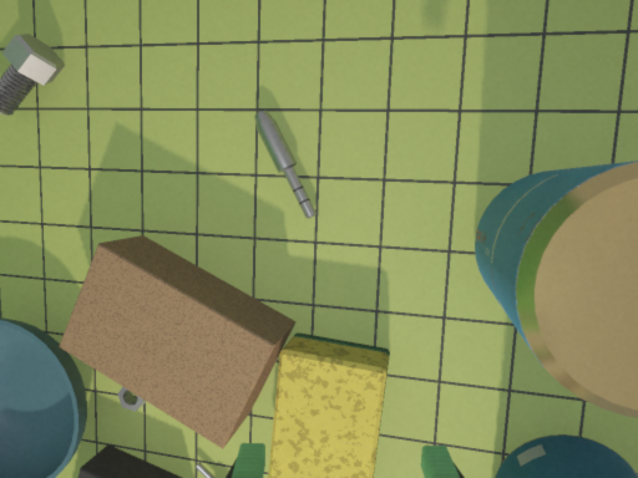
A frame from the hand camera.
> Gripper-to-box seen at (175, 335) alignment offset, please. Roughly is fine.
8 cm left, 1 cm up
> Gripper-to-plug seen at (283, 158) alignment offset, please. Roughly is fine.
3 cm left, 10 cm up
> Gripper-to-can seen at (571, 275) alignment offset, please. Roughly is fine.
6 cm right, 7 cm up
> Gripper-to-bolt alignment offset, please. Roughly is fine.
17 cm left, 14 cm up
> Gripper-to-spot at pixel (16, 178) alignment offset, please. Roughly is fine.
20 cm left, 8 cm up
